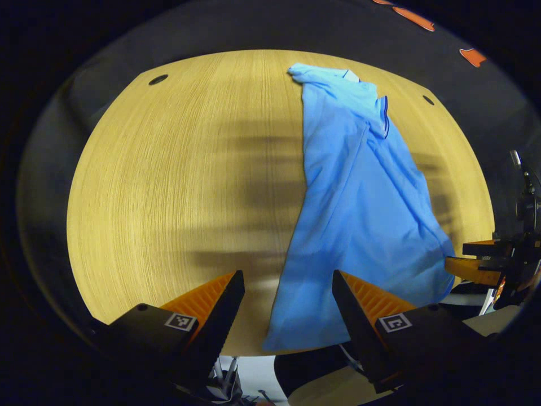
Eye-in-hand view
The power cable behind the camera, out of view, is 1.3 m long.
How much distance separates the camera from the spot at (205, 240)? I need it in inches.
7.5
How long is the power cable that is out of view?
1.3 m
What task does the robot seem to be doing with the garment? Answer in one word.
Folding
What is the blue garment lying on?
A wooden table
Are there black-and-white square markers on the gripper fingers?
Yes, there are
